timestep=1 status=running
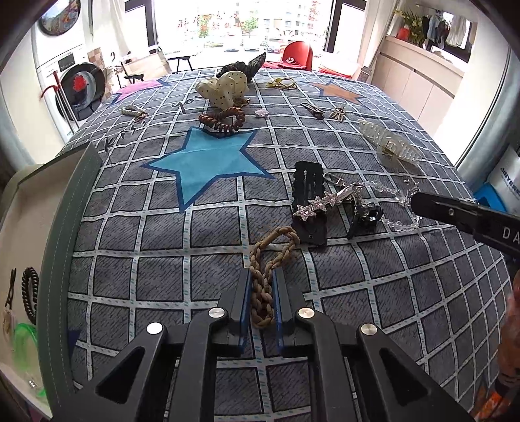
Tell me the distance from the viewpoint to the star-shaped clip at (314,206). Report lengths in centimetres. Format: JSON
{"answer_cm": 15.4}

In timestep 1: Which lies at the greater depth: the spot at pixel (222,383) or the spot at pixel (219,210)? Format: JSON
{"answer": "spot at pixel (219,210)"}

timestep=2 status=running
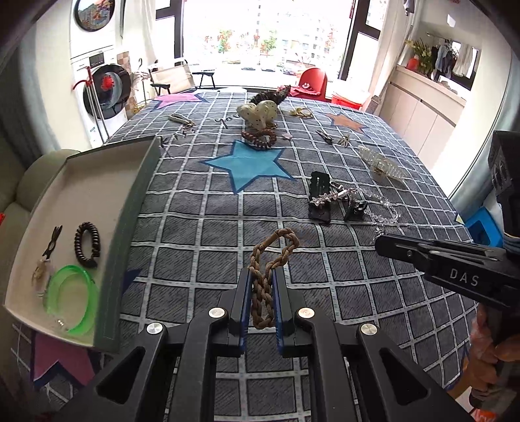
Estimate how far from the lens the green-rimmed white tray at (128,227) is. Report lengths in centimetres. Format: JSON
{"answer_cm": 18.1}

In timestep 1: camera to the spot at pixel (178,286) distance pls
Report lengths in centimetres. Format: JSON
{"answer_cm": 12.2}

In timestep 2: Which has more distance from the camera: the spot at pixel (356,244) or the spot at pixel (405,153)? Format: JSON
{"answer": "spot at pixel (405,153)"}

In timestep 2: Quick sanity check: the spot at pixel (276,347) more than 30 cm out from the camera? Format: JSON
{"answer": false}

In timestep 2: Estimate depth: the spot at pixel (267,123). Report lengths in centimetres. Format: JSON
{"answer_cm": 38.4}

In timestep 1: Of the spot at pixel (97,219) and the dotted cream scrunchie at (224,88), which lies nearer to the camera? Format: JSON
{"answer": "spot at pixel (97,219)"}

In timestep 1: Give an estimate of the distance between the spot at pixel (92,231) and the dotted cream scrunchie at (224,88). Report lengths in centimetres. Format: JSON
{"answer_cm": 23.9}

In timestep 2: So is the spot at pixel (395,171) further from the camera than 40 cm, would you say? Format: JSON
{"answer": false}

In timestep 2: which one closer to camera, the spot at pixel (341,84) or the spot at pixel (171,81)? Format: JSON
{"answer": "spot at pixel (171,81)"}

